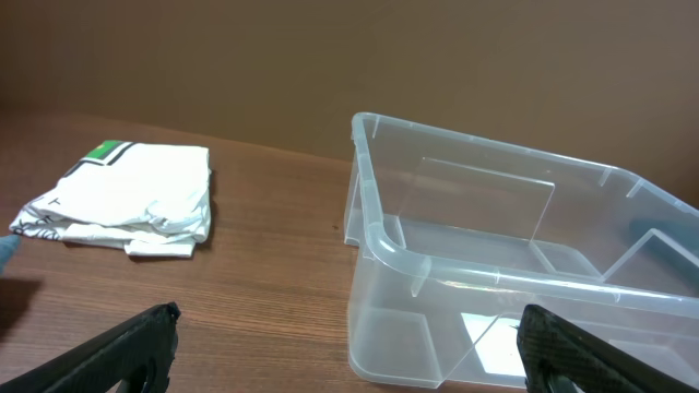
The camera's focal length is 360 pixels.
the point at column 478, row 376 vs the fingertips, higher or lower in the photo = lower
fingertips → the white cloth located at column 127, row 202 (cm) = 33.8
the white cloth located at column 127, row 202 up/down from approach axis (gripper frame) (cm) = down: 8.6
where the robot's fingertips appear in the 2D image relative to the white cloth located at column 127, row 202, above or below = below
